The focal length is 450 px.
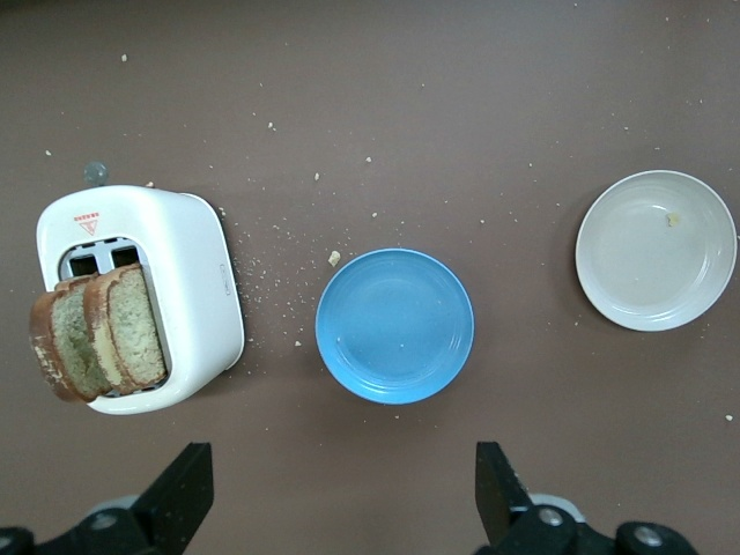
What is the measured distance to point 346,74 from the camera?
1.816 feet

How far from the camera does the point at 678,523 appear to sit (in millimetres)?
608

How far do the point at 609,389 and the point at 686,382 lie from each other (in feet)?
0.33

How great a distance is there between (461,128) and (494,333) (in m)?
0.26

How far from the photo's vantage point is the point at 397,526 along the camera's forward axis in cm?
61.6

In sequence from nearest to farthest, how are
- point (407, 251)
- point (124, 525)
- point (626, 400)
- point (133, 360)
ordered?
point (124, 525) < point (133, 360) < point (407, 251) < point (626, 400)

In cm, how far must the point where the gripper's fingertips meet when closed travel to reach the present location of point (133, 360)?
29.5

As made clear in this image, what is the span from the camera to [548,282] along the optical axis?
576 mm

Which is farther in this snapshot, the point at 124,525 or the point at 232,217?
the point at 232,217

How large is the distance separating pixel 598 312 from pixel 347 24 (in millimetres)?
482

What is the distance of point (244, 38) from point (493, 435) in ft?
1.97

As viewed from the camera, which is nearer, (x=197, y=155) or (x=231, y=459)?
(x=197, y=155)

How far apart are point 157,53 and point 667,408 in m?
0.80

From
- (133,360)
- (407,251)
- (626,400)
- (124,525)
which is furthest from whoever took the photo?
(626,400)

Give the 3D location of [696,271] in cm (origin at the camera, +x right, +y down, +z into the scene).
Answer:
(40.7, -1.4, 56.0)

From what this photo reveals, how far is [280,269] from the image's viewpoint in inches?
22.88

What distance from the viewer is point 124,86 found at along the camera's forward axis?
55.8cm

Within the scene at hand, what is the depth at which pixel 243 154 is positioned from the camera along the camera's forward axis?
56.6 centimetres

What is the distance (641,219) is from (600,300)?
113 mm

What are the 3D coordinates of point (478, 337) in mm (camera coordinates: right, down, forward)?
(136, 71, 586)

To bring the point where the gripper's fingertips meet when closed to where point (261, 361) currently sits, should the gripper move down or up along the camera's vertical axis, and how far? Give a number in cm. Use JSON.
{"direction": "down", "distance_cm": 4.2}

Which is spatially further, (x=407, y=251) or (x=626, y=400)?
(x=626, y=400)

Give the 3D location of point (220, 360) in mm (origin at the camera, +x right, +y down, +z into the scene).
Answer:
(-172, 87, 501)

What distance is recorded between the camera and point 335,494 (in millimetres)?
613

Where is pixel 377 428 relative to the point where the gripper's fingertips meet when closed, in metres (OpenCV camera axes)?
(0.015, 0.134, 0.437)

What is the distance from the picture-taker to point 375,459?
1.990 ft

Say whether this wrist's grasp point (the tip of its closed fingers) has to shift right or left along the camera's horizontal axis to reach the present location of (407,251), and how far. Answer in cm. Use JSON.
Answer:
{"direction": "right", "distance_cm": 5.2}
